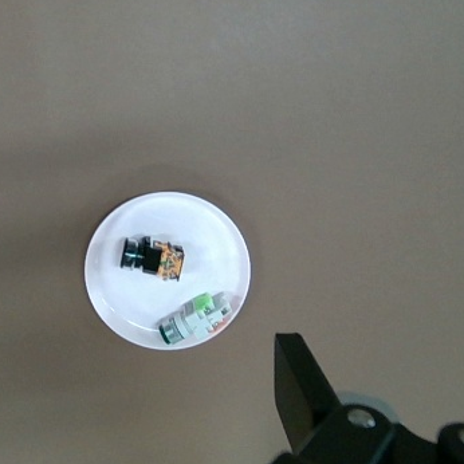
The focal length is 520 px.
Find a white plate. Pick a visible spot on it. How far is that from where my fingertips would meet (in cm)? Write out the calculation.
Where the fingertips would meet: pixel (121, 345), depth ≈ 16.4 cm
White plate: pixel (130, 301), depth ≈ 59.7 cm
Ahead = object depth - fingertip depth = 59.7 - 16.4 = 43.3 cm
Right of the fingertips ≈ -1.8 cm
Down from the fingertips ≈ 10.7 cm
Straight-line distance = √(ahead² + right² + down²) = √(43.3² + (-1.8)² + 10.7²) = 44.6 cm
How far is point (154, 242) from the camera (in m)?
0.581
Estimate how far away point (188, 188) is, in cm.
58.1
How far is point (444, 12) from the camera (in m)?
0.551
